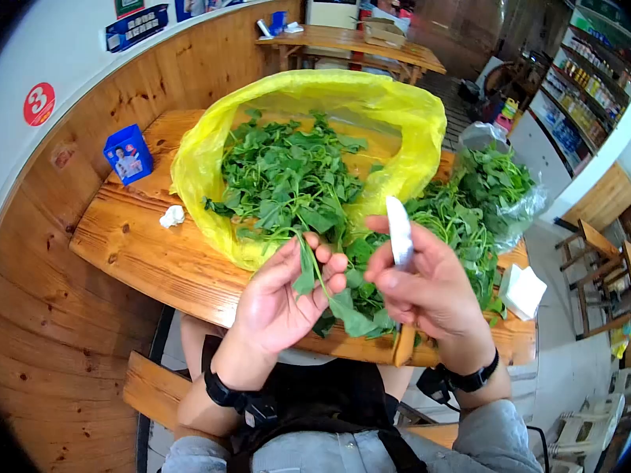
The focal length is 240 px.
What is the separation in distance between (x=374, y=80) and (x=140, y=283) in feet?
2.101

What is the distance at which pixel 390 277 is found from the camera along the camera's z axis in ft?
0.597

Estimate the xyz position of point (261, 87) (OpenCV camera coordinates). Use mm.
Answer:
(-111, -298, 413)

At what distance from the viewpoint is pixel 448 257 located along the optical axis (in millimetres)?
196

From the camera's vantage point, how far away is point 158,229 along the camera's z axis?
0.436m

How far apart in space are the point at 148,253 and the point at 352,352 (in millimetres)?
427

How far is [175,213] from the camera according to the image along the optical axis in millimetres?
446

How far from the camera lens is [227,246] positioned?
0.398 m

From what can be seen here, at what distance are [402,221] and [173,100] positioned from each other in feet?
3.298

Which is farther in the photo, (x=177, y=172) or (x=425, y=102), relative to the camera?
(x=177, y=172)

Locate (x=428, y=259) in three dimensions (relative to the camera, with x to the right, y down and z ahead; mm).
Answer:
(104, 21, 206)

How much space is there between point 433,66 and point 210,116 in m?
1.329

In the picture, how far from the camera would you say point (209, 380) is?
0.763 ft

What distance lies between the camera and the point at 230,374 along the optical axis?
0.738 feet

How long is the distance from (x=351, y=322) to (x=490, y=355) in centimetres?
18.9

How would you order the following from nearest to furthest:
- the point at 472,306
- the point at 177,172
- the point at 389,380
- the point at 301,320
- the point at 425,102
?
the point at 472,306, the point at 301,320, the point at 425,102, the point at 177,172, the point at 389,380

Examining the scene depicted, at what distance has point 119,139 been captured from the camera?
1.297ft

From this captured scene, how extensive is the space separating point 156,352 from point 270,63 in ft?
6.934

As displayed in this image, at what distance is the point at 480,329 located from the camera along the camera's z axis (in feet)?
0.628

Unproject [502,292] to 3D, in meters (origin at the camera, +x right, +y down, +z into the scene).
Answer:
(0.386, 0.119, 0.382)

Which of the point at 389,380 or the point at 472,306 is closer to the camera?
the point at 472,306

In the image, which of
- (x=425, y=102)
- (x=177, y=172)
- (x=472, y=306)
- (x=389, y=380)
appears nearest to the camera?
(x=472, y=306)
